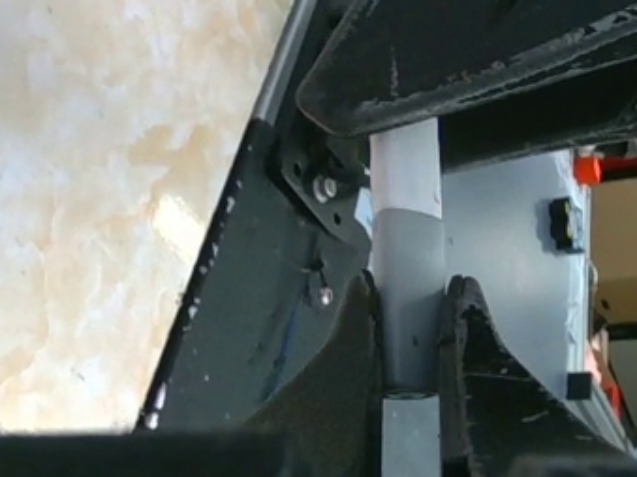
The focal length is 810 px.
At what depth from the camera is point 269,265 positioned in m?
0.382

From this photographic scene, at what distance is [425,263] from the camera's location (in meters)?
0.133

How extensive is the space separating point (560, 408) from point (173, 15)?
29.4 centimetres

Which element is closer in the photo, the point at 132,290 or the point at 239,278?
the point at 132,290

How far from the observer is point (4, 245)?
0.263m

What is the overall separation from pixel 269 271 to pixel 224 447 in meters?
0.344

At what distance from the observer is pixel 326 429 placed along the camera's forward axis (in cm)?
8.3

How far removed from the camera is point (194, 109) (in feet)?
1.148

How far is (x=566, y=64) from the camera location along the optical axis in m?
0.126

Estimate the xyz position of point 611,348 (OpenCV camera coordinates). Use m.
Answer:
(1.534, 0.576, 4.132)

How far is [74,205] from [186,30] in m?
0.102

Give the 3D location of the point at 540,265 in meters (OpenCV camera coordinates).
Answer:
(0.212, 0.026, 0.760)

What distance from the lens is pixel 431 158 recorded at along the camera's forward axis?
14.1 centimetres

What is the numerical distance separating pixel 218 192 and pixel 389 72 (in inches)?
9.00

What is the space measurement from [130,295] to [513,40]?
212mm

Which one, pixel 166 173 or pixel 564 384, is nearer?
pixel 166 173

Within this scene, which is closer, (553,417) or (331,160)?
(553,417)

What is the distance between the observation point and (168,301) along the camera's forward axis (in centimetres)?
32.4

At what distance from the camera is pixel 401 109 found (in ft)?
0.441

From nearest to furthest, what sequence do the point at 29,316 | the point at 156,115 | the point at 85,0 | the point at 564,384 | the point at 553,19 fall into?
the point at 553,19 → the point at 29,316 → the point at 85,0 → the point at 156,115 → the point at 564,384

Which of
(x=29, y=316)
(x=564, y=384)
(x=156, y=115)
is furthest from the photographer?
(x=564, y=384)

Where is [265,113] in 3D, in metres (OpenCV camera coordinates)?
(-0.024, -0.060, 0.394)
